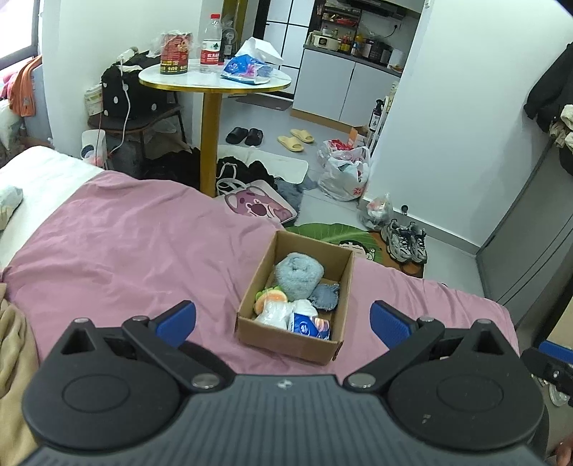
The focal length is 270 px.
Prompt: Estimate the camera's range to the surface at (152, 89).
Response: 1021 millimeters

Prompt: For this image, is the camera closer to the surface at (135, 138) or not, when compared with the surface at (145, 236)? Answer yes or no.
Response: no

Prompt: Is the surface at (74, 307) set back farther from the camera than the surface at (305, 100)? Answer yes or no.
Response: no

